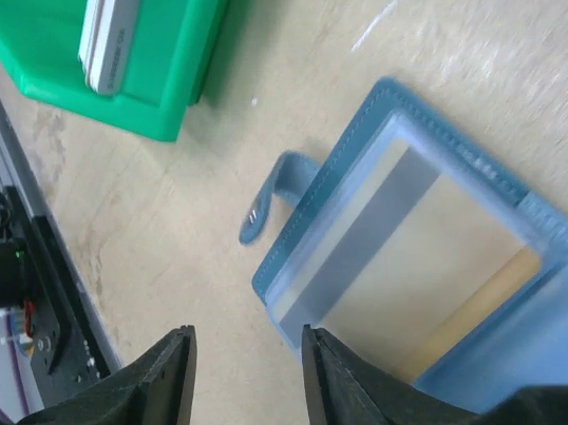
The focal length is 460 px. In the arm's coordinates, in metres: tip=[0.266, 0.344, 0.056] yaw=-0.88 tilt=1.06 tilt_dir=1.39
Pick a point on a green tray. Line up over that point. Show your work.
Green tray: pixel (24, 10)
Spot straight below the gripper: (314, 304)
Offset right in the image: about -0.154 m
Offset up in the image: about 0.137 m
Image right, in the arm's axes = (cos(yaw), sin(yaw)) = (cos(-0.88), sin(-0.88)) = (0.637, -0.771)
Image up, in the arm's axes = (-sin(yaw), cos(yaw)) = (0.771, 0.637)
Move = offset right * image right + offset up * image up = -0.154 * (0.637, -0.771) + 0.137 * (0.771, 0.637) = (0.008, 0.206) m
Target = tip + move = (0.266, 0.344) + (0.008, 0.206) = (0.274, 0.550) m
Distance to move = sqrt(0.008^2 + 0.206^2) = 0.206 m
Already lined up (within 0.02 m)? 0.206 >= 0.02, so no
